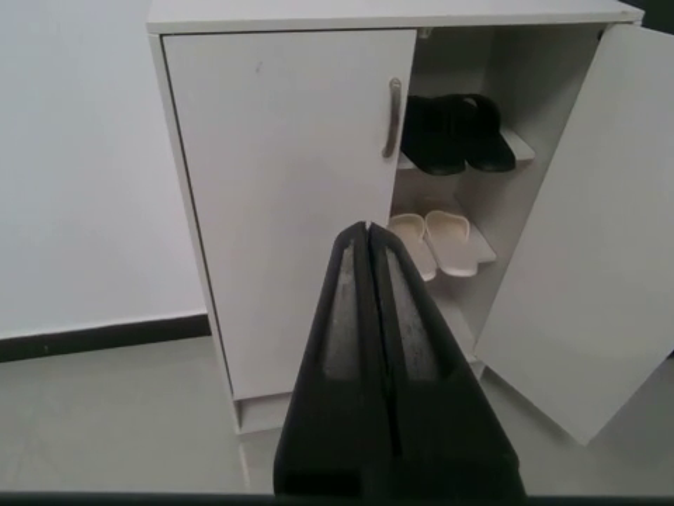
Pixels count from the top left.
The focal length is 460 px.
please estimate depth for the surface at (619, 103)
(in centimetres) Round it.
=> It's about 48 centimetres away.
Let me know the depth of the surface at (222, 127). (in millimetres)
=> Estimated at 424 millimetres.
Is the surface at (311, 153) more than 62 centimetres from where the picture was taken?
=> No
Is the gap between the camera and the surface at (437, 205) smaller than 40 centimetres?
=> No
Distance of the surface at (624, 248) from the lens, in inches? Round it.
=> Looks like 21 inches.
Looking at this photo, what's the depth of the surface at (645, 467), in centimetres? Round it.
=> Somewhere near 86 centimetres.
